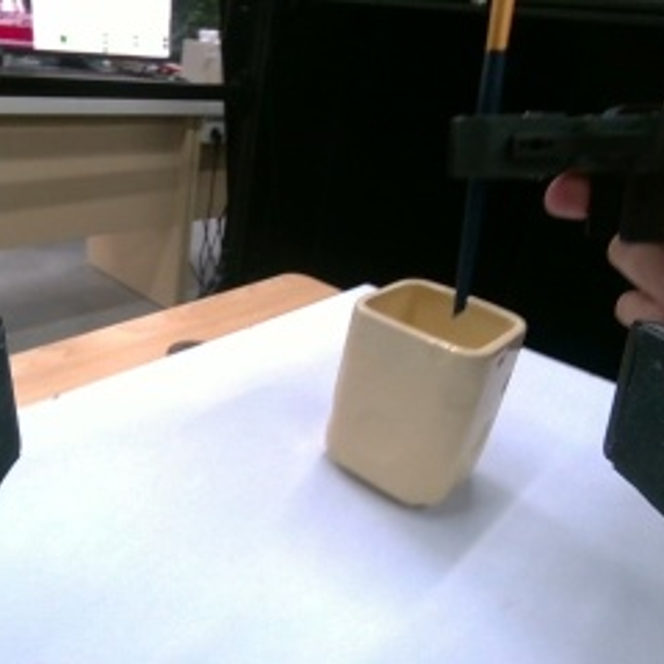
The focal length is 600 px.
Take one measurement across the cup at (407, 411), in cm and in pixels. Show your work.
Real size ≈ 13.1 cm
Opposite edges: (379, 491), (450, 293)
Size in the image = √((450 - 379)² + (491 - 293)²) = 210 px
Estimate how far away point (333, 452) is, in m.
0.382
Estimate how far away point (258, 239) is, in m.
1.615
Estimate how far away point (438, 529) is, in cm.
34.8
